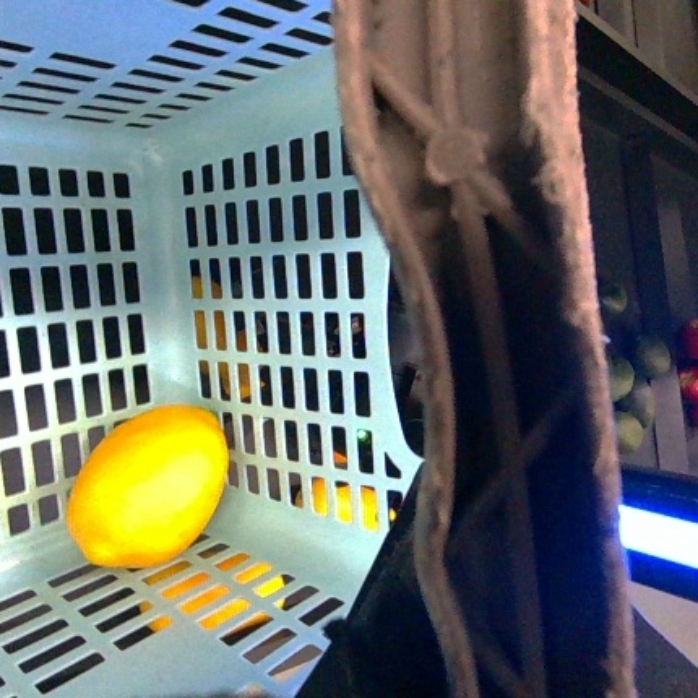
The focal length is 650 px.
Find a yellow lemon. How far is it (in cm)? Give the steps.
Position in the image: (148, 486)
Edge pixels: (84, 555), (218, 420)
Span in pixels = sqrt((218 - 84)^2 + (555 - 420)^2) = 190 px
True span ≈ 8.5 cm
Distance = focal length * true span / span in pixels = 650 * 8.5 / 190 = 29.1 cm
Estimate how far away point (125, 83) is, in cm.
24.5
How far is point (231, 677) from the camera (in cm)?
23.7
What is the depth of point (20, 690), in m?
0.227
